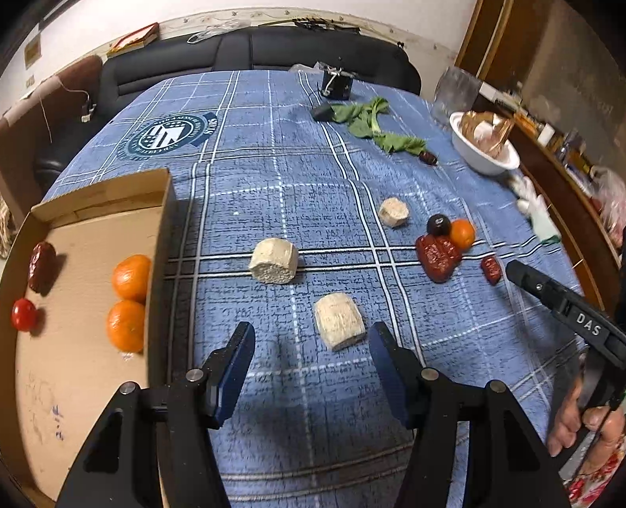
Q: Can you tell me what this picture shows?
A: A black gripper reaches over a table with a blue checked cloth, where pale chunks, dark red dried fruit, leafy greens and a cardboard box holding small orange fruits are laid out.
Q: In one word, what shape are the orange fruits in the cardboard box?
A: Round
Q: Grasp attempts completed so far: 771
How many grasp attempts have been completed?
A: So far, 771 grasp attempts have been completed.
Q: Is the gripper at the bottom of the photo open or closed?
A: It is open
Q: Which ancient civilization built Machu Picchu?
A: The Inca
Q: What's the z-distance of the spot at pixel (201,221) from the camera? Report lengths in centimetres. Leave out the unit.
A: 19
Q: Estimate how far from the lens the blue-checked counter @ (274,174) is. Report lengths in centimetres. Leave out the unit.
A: 22
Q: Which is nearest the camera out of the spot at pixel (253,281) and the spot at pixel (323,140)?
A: spot at pixel (253,281)
